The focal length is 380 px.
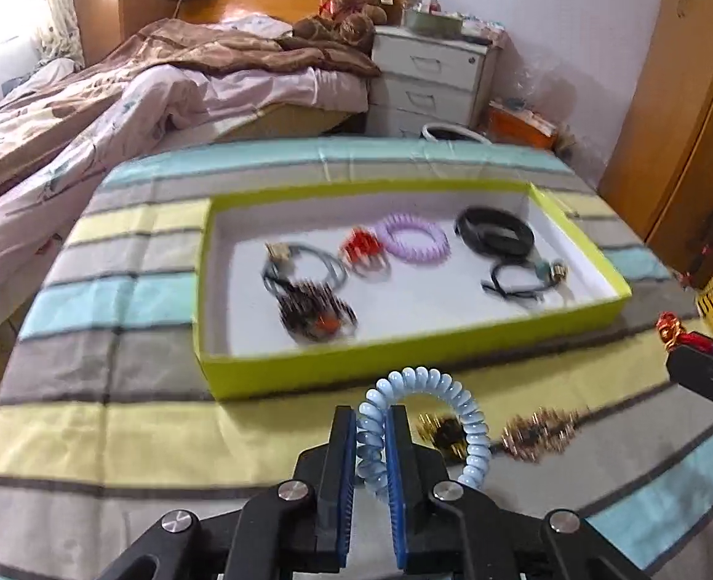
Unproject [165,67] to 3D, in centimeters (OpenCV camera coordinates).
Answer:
(-41.6, -49.1, 64.3)

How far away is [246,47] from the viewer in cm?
109.8

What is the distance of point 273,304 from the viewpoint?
22.9 cm

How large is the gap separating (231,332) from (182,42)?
185.4cm

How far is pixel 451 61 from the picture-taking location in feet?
3.516

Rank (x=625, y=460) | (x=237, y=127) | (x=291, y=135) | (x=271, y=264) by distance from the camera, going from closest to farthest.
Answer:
(x=625, y=460), (x=271, y=264), (x=237, y=127), (x=291, y=135)

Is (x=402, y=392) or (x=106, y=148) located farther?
(x=106, y=148)

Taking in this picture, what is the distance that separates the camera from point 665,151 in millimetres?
743

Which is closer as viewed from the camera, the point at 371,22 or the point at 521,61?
the point at 371,22

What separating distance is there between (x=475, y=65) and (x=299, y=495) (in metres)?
1.315

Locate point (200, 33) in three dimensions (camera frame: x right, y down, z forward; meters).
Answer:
(-0.773, -1.270, 1.428)

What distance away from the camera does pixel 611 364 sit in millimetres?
215

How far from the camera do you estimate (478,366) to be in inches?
8.19

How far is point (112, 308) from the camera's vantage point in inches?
8.38

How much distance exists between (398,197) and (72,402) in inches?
10.82

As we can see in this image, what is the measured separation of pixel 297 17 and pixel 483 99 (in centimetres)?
104.6

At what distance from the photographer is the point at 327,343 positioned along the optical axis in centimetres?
21.0

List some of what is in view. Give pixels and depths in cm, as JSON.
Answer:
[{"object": "lime-green cardboard tray", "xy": [414, 353], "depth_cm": 18.9}]
